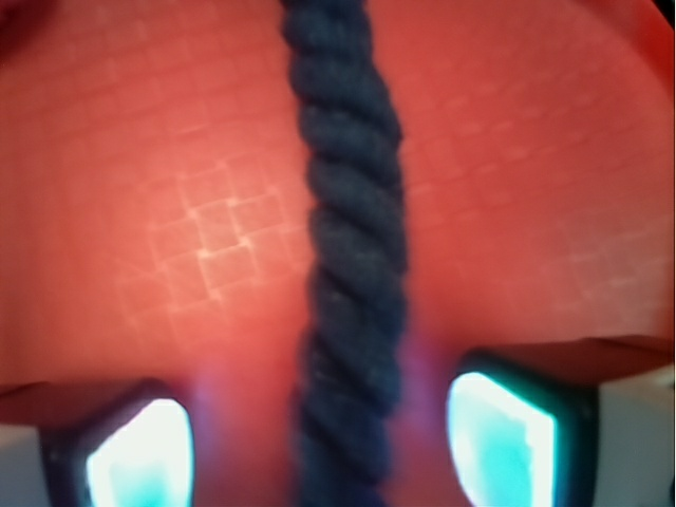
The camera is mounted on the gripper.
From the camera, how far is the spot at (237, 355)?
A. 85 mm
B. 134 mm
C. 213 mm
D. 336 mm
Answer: A
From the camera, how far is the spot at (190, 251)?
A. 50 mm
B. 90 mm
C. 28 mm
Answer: B
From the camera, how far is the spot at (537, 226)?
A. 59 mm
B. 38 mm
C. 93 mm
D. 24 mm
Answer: C
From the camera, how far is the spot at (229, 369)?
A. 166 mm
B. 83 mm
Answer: B
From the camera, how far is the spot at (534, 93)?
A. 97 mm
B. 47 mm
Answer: A
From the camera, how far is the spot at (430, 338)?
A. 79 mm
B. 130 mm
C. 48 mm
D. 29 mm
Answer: A
